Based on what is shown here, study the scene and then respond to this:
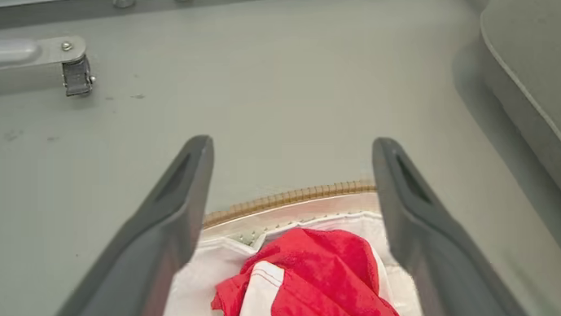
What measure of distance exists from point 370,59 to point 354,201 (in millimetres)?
354

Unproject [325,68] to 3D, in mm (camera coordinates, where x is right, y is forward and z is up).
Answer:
(75, 650, 149)

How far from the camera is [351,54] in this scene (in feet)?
2.207

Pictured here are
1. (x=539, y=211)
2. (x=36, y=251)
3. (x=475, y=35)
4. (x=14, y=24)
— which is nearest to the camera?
(x=36, y=251)

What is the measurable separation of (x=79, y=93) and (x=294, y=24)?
371 mm

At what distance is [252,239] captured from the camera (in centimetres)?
40.2

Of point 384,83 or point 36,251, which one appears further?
point 384,83

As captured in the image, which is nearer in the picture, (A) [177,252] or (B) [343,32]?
(A) [177,252]

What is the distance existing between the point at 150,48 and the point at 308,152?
0.313 metres

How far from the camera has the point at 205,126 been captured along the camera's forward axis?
575 millimetres

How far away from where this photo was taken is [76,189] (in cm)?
51.2

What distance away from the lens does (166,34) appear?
65.4 centimetres

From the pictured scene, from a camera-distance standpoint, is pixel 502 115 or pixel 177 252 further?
pixel 502 115

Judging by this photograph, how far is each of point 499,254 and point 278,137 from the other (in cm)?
33.1

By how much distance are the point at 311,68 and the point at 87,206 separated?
1.274 ft

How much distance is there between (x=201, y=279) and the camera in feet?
1.273

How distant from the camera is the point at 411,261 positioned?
84 mm

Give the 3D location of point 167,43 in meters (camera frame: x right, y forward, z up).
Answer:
(-0.187, 0.645, 0.191)

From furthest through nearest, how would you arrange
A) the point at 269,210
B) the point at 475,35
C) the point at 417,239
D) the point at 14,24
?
the point at 475,35 > the point at 14,24 > the point at 269,210 > the point at 417,239

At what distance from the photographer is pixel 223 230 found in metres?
0.373

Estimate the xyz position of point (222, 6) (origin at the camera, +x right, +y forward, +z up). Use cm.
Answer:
(-10.4, 70.1, 27.5)

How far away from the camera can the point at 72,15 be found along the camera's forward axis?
653 millimetres

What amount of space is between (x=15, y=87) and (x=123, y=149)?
0.201m
